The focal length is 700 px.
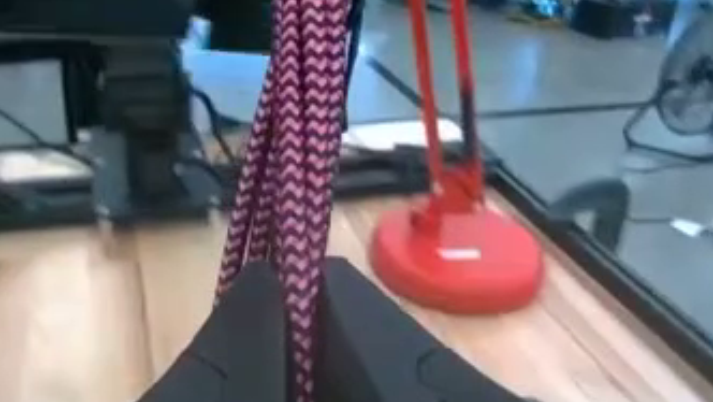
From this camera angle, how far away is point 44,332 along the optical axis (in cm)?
51.2

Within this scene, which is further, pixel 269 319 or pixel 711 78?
pixel 711 78

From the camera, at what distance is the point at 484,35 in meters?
4.567

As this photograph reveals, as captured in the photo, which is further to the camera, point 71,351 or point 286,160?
point 71,351

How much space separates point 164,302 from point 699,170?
282.6cm

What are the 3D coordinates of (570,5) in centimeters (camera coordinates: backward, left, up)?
(-486.0, -137.0, 129.3)

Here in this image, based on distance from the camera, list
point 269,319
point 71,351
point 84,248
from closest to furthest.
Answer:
point 269,319 < point 71,351 < point 84,248

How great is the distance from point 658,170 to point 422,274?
8.542ft

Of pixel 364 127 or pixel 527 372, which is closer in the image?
pixel 527 372

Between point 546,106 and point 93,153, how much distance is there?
3041mm

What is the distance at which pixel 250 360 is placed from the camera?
7.1cm

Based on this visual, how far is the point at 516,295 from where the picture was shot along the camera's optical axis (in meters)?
0.598

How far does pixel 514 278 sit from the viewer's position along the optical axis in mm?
604

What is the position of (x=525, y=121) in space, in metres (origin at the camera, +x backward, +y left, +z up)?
(-3.328, -0.737, 0.363)

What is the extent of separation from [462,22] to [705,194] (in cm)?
253.5

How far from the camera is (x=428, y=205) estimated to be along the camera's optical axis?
629mm

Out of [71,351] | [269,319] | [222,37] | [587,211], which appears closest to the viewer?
[269,319]

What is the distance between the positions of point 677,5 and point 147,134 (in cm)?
478.6

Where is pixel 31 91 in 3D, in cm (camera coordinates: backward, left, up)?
(-294.8, 148.1, 49.9)

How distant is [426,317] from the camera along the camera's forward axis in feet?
1.913

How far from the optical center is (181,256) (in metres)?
0.620

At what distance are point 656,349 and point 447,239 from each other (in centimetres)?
17.4

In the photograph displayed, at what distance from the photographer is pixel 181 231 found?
0.660m
